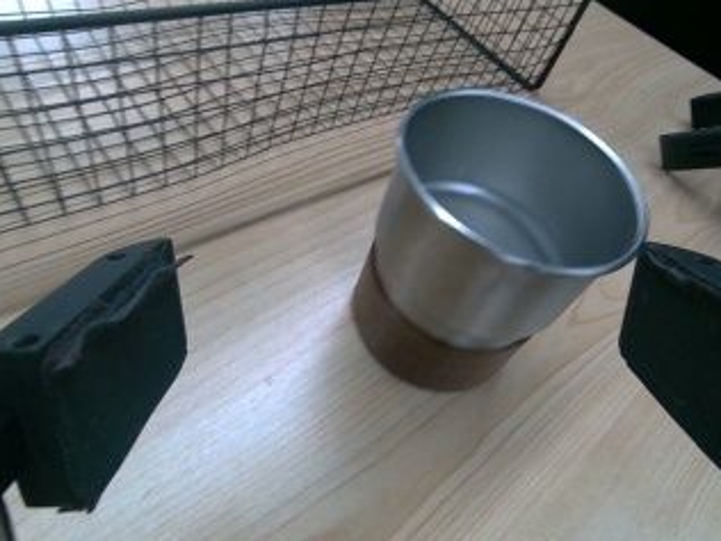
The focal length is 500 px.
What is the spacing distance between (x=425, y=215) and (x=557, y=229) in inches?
3.11

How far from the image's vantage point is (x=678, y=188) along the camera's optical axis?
1.033 feet

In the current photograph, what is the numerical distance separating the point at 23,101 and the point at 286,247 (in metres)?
0.14

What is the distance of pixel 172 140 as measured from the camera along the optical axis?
0.787 ft

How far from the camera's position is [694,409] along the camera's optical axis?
0.08 meters

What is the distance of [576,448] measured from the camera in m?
0.19

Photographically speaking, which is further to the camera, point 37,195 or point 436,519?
point 37,195

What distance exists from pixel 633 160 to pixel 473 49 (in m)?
0.14

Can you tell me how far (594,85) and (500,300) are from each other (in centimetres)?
31.8

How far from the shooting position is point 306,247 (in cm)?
21.9

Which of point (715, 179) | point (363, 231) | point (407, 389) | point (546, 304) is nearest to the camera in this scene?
point (546, 304)

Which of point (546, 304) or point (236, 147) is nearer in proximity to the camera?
point (546, 304)

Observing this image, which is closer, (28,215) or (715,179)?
(28,215)

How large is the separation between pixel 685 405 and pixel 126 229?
0.20 meters

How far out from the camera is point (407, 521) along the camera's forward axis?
159 mm

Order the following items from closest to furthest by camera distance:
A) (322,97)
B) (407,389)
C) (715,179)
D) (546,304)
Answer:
(546,304) < (407,389) < (322,97) < (715,179)

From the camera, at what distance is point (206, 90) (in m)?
0.27

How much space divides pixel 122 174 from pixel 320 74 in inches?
5.40

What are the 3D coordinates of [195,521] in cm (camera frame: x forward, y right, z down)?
(14.7, -4.9, 7.4)

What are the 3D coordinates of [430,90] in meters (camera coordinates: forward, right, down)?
(0.316, 0.045, -0.116)

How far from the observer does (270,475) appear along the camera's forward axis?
15.9 centimetres

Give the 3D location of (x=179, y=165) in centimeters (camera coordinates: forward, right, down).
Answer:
(23.1, -8.4, -4.9)

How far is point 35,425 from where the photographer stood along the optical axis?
0.06m
